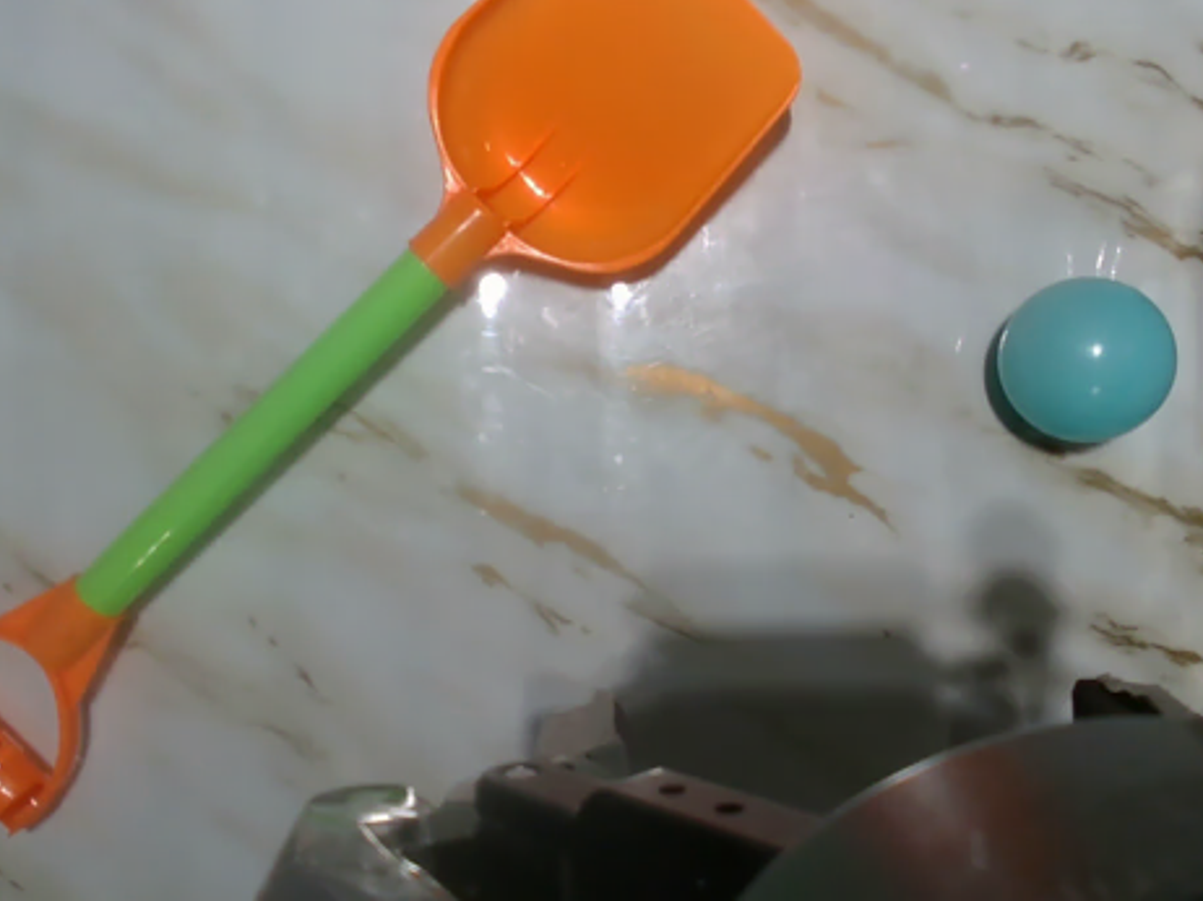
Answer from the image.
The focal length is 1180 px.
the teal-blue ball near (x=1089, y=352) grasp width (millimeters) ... 54
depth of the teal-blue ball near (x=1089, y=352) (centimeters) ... 38.1
